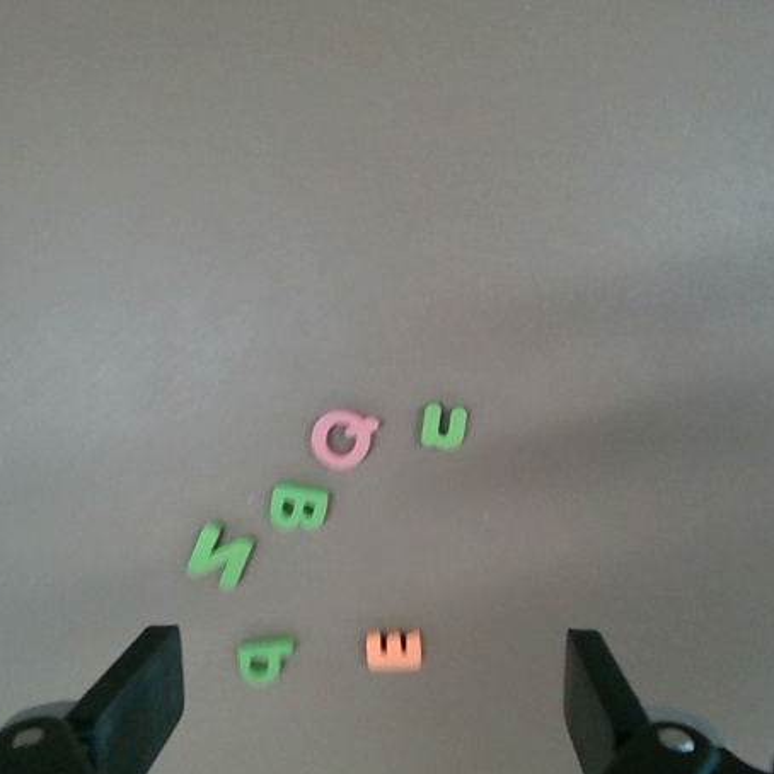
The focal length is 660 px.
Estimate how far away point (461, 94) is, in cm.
35.5
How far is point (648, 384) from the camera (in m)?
0.376
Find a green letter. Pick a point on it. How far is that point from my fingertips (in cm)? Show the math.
Where the fingertips would meet: pixel (373, 666), depth ≈ 16.4 cm
Green letter: pixel (297, 507), depth ≈ 37.7 cm
Ahead = object depth - fingertip depth = 37.7 - 16.4 = 21.3 cm
Right of the fingertips ≈ -5.6 cm
Down from the fingertips ≈ -1.1 cm
Total distance = √(ahead² + right² + down²) = √(21.3² + (-5.6)² + (-1.1)²) = 22.1 cm
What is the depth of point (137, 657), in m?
0.132
